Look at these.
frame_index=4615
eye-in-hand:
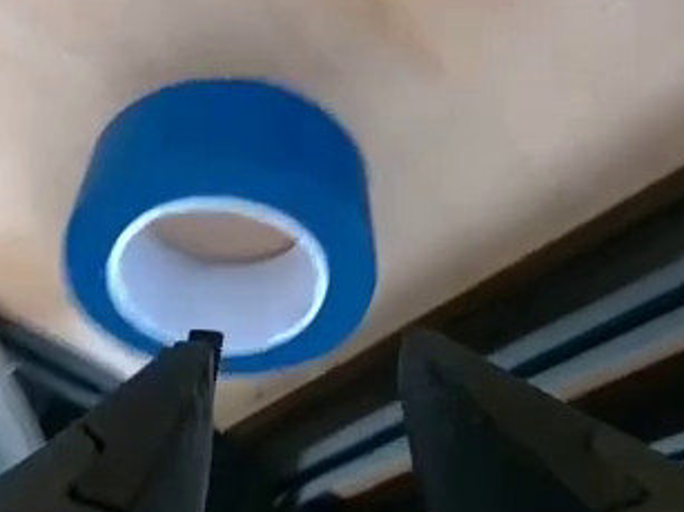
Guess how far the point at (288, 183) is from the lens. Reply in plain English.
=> I'd estimate 132 mm.
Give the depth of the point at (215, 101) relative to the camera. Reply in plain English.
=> The camera is 138 mm from the point at (215, 101).
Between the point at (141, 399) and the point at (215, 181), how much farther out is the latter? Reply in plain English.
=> The point at (215, 181) sits 52 mm further back.
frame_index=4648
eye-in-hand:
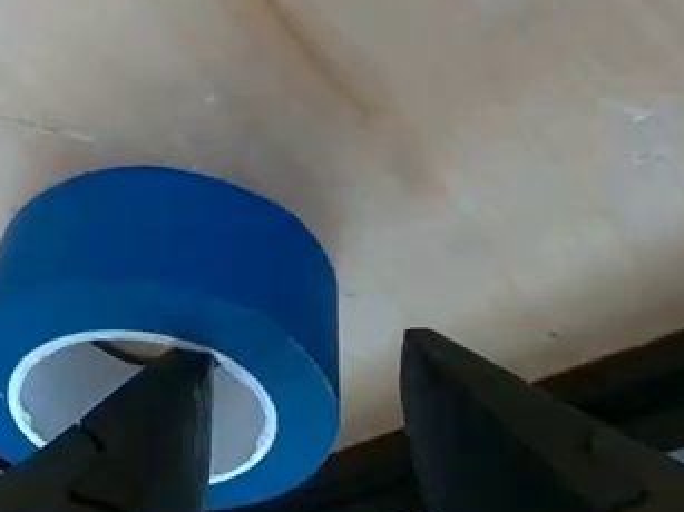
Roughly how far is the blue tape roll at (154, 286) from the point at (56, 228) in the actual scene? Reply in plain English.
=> roughly 17 mm
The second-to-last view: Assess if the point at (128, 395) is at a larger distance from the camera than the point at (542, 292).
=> No
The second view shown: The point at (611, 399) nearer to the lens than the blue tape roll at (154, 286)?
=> No
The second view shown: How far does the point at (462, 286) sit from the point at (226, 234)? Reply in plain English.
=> approx 41 mm
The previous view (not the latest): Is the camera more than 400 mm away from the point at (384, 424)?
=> No
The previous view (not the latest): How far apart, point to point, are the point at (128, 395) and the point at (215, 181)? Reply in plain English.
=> Approximately 58 mm.
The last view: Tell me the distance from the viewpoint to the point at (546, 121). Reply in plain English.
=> Around 93 mm.
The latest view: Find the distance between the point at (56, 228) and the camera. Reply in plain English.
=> I'd estimate 90 mm.
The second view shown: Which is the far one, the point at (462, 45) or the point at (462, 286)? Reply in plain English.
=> It's the point at (462, 286).
